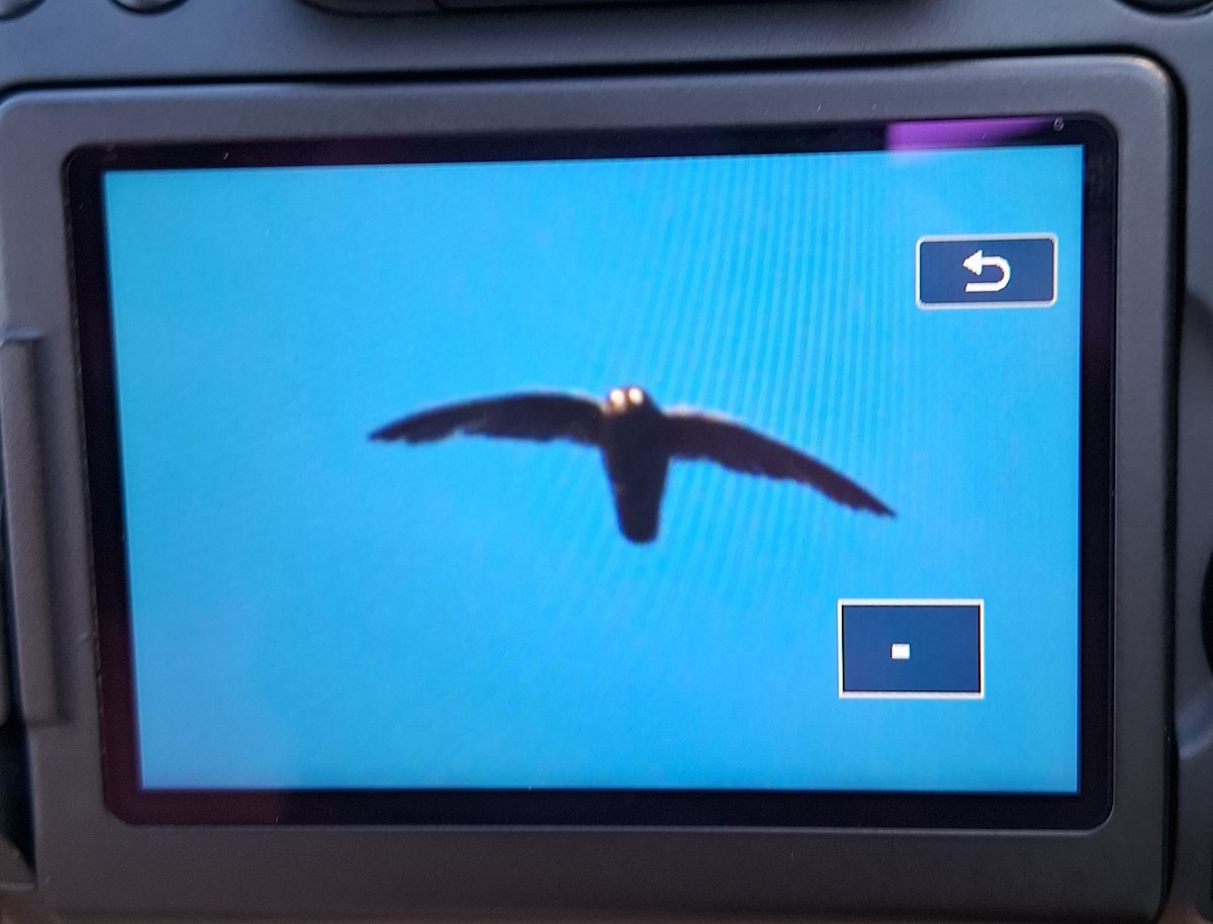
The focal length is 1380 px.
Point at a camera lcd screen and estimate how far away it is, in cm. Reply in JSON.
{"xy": [607, 472], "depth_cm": 9.1}
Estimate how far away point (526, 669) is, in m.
0.09
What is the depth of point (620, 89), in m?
0.09
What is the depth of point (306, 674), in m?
0.09
